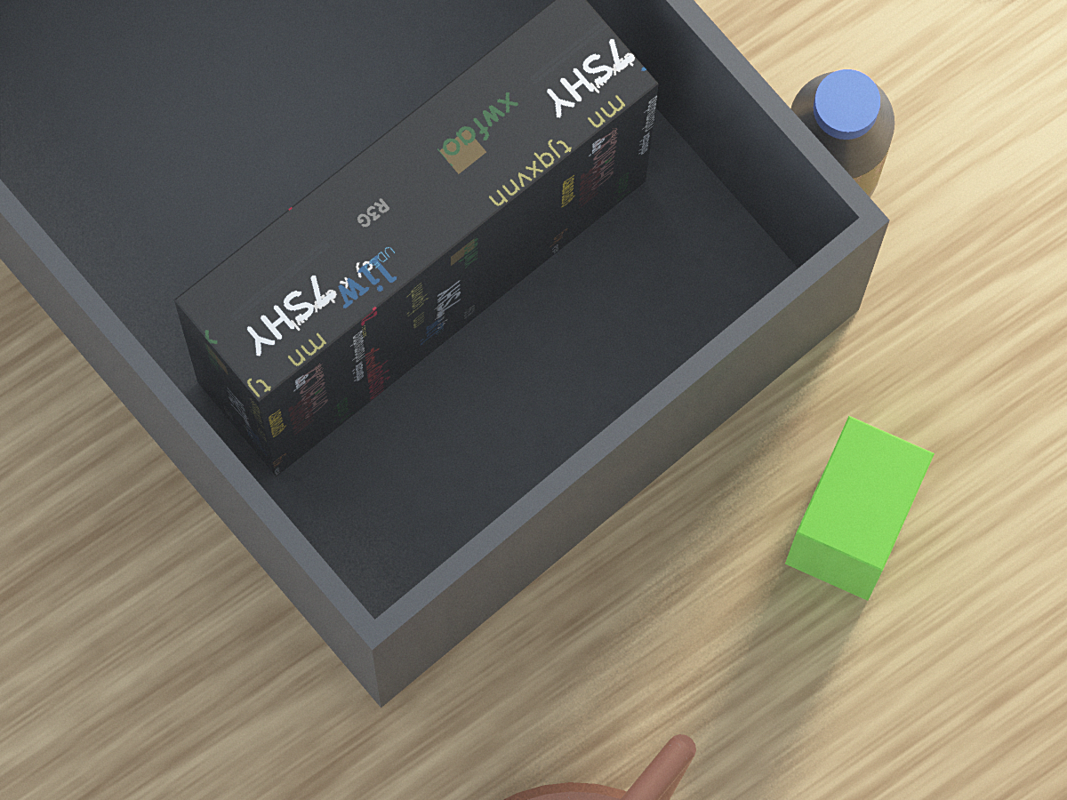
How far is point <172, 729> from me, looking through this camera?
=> ~2.11 m
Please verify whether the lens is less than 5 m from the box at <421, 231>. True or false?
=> true
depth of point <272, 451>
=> ~2.08 m
